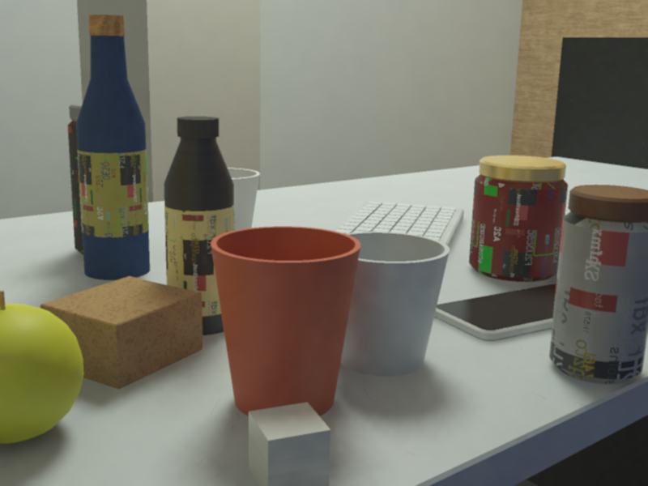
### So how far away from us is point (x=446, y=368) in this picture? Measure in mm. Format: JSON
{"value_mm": 514}

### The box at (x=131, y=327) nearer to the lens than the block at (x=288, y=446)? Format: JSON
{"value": false}

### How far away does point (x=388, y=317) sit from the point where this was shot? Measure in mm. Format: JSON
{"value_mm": 483}

